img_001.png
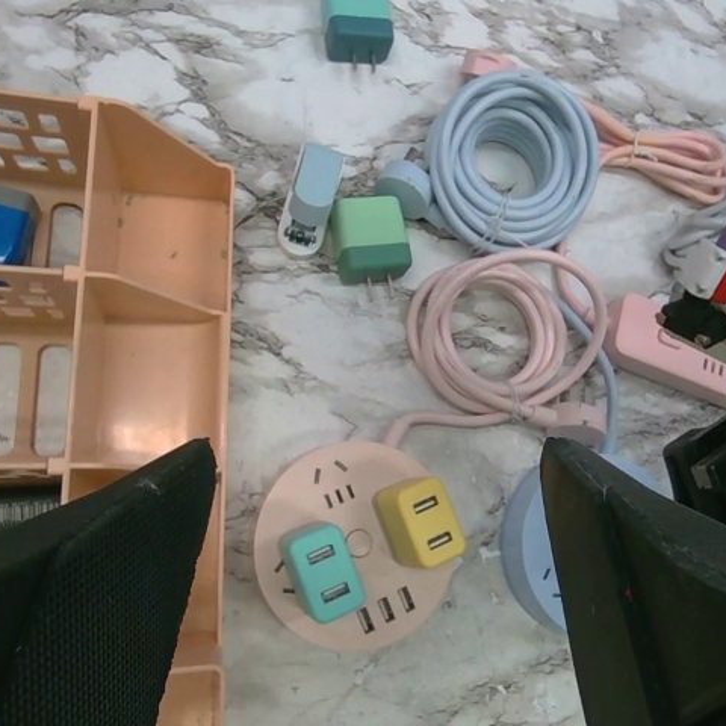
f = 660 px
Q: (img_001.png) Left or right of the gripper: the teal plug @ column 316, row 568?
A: left
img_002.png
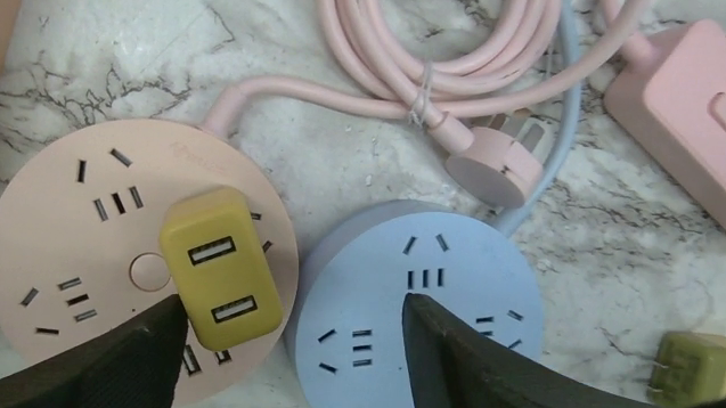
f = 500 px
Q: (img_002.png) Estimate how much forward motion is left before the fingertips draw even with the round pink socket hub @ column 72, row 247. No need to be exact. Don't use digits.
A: twenty-six millimetres
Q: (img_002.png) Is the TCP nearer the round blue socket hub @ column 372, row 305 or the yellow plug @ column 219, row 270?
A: the yellow plug
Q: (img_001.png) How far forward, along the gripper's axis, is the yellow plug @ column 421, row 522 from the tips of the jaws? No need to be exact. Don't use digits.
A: sixty millimetres
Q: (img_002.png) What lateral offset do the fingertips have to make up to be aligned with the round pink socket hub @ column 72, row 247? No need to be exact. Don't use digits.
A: seventy-seven millimetres left
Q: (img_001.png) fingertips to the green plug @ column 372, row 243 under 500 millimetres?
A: yes
